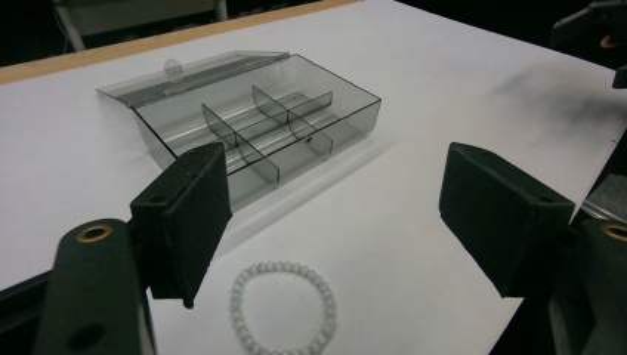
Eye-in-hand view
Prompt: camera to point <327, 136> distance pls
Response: I'd say 10.7 in.

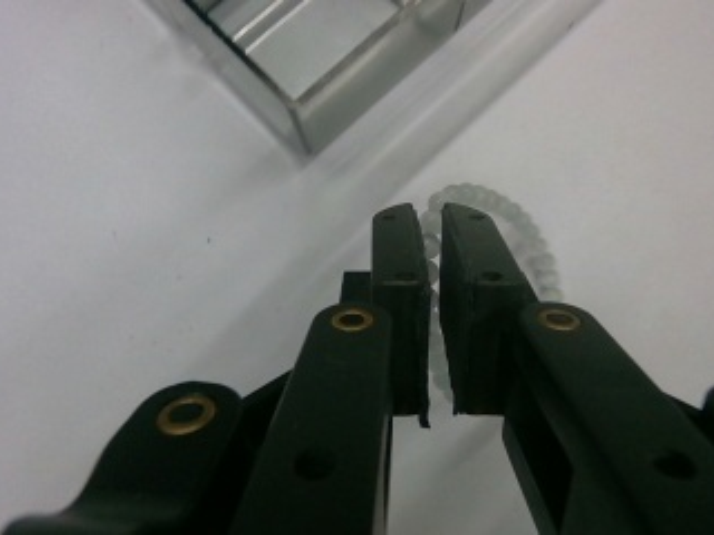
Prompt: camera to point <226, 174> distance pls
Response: I'd say 6.3 in.

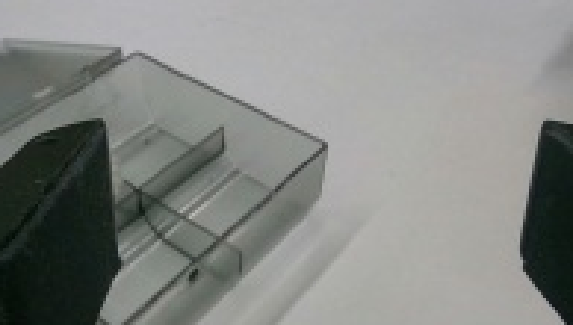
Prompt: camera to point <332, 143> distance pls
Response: I'd say 14.3 in.

